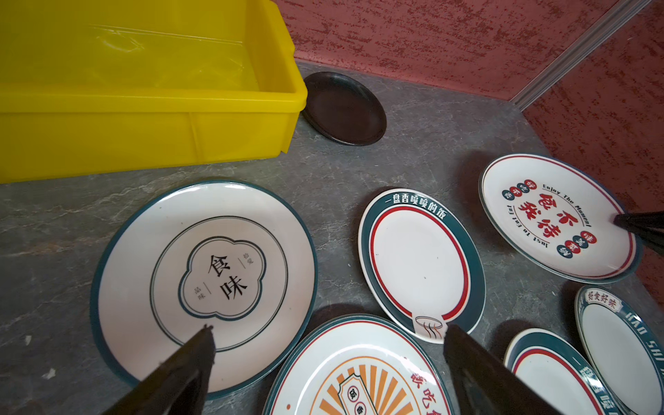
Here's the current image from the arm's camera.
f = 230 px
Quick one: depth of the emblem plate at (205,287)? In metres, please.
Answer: 0.213 m
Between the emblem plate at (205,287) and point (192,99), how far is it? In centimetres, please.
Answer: 15.0 cm
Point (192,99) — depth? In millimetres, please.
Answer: 179 mm
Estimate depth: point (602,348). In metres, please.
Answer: 0.339 m
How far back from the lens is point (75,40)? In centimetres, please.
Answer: 27.5 cm
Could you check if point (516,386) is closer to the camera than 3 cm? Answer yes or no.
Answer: no
